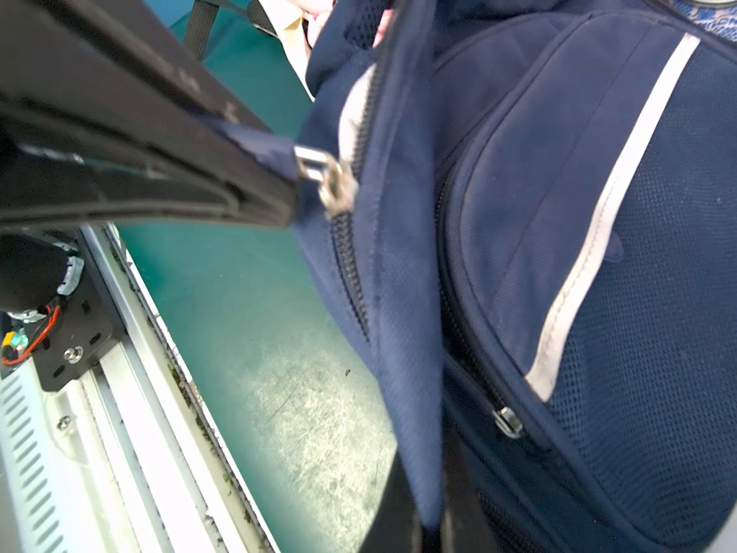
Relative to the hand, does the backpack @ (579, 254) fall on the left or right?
Hmm, right.
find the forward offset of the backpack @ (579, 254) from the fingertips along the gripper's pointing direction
1.6 in or so.
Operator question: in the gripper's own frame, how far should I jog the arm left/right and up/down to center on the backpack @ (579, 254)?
Move the gripper 2.3 in to the right and 1.7 in up.
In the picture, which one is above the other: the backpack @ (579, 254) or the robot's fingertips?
The backpack @ (579, 254) appears above the robot's fingertips in the picture.
